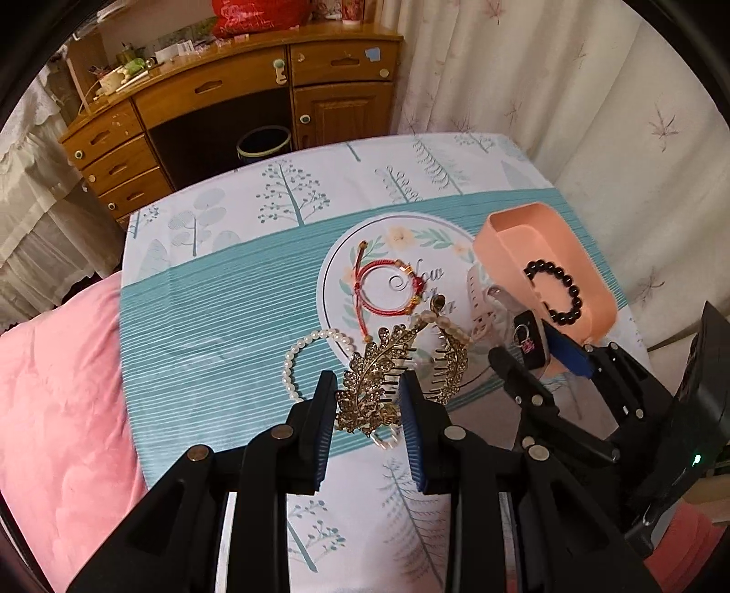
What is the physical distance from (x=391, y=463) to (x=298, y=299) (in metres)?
0.171

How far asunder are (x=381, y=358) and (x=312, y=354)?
0.123 meters

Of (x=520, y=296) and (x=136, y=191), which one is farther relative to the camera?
(x=136, y=191)

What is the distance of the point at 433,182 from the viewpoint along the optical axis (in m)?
0.335

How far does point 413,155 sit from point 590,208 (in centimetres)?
30.3

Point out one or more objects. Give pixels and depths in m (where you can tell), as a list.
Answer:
- wooden desk [237, 101]
- red cord bracelet [388, 288]
- gold leaf-shaped hair comb [379, 379]: 0.126 m
- pearl strand [301, 351]
- pink quilt [55, 388]
- bin [265, 144]: 0.992 m

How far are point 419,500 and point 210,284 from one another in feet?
0.942

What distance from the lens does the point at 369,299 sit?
0.265 m

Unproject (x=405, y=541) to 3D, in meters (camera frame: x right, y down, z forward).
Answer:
(0.037, 0.203, 0.181)

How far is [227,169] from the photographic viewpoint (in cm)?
113.3

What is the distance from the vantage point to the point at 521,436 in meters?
0.120

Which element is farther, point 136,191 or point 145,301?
point 136,191

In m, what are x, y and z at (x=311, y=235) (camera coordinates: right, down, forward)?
(-0.055, -0.079, 0.288)

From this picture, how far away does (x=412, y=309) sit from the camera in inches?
10.40

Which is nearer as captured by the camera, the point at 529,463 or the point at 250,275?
the point at 529,463

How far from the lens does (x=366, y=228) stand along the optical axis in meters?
0.296

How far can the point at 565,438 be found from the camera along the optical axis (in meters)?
0.105

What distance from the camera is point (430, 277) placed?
10.95 inches
